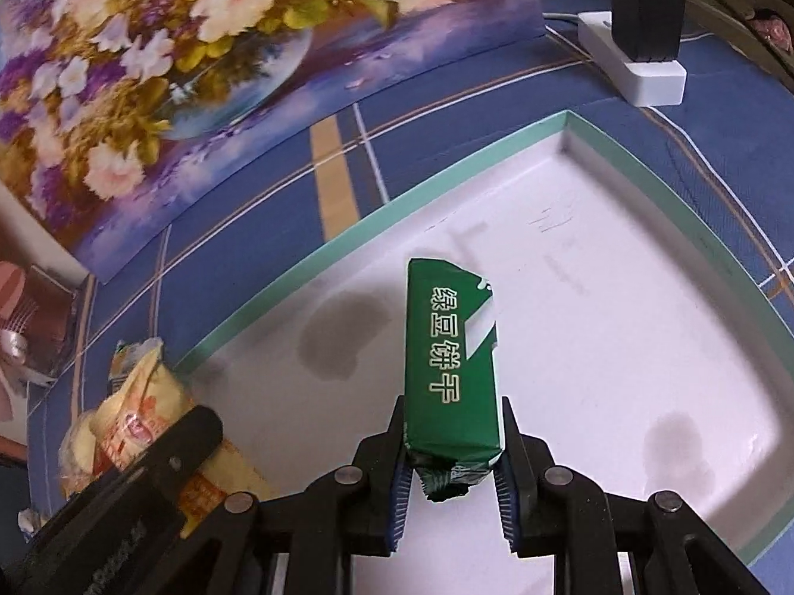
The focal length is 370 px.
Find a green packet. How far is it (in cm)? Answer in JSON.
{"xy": [453, 415], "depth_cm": 8.1}
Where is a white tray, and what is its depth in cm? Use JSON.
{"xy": [644, 353], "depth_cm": 14.9}
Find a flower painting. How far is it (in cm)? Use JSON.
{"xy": [367, 4], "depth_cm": 21.4}
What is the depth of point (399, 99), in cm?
26.8
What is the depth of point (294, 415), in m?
0.181
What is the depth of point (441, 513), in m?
0.146
